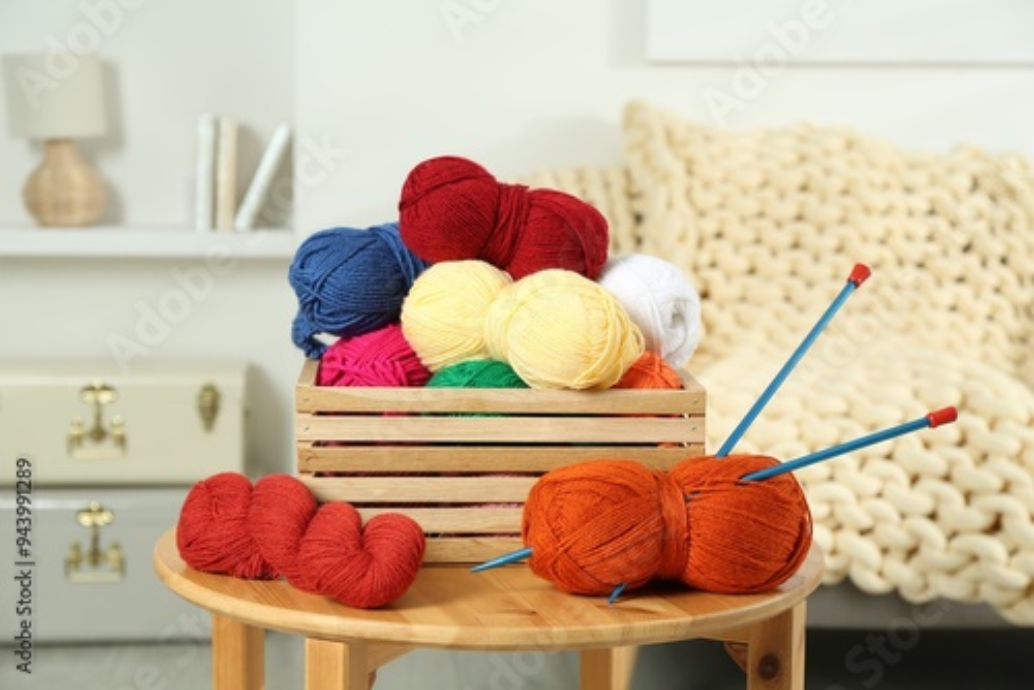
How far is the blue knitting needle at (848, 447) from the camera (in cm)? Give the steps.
Endpoints: (741, 478), (957, 411)
Real size ~ 15.7 cm
Size in pixels = sqrt((957 - 741)**2 + (478 - 411)**2) = 226 px
Focal length ~ 2080 px
Distance from the camera = focal length * real size / size in pixels = 2080 * 15.7 / 226 = 144.5 cm
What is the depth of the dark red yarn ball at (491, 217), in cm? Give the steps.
Endpoints: (398, 202), (609, 239)
Real size ~ 16.4 cm
Size in pixels = sqrt((609 - 398)**2 + (239 - 202)**2) = 214 px
Distance from the camera = focal length * real size / size in pixels = 2080 * 16.4 / 214 = 159.4 cm
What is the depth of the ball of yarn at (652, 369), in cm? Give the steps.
Endpoints: (613, 386), (682, 386)
Real size ~ 5.2 cm
Size in pixels = 682 - 613 = 69 px
Distance from the camera = focal length * real size / size in pixels = 2080 * 5.2 / 69 = 156.8 cm
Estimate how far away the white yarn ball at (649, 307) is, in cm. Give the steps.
Endpoints: (609, 259), (688, 362)
Real size ~ 10.1 cm
Size in pixels = sqrt((688 - 609)**2 + (362 - 259)**2) = 130 px
Distance from the camera = focal length * real size / size in pixels = 2080 * 10.1 / 130 = 161.6 cm
